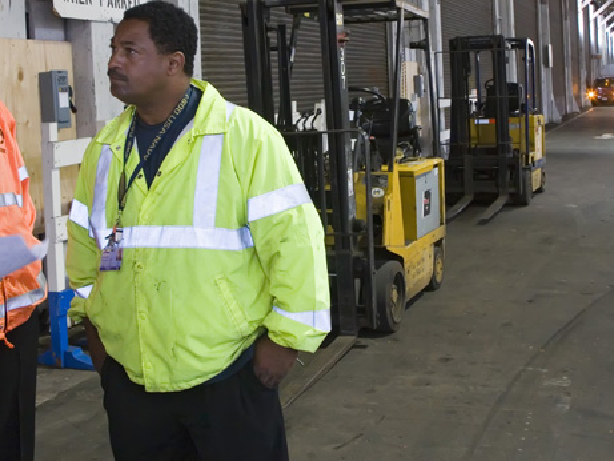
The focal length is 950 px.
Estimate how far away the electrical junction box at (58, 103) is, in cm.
596.1
